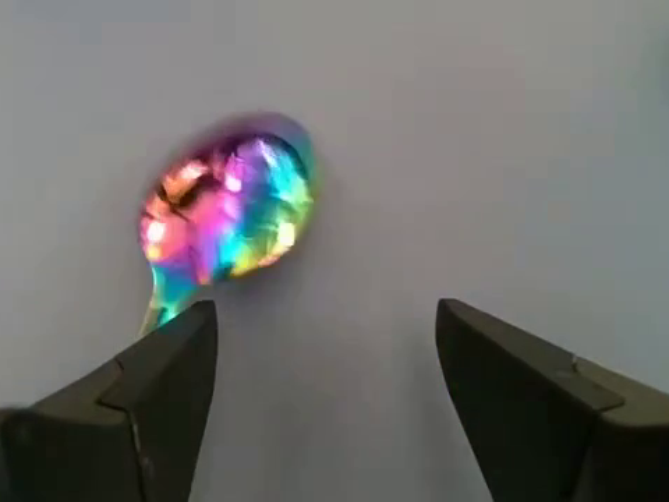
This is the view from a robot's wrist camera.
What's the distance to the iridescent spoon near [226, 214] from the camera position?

about 11.7 cm

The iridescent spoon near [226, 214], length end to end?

about 5.8 cm

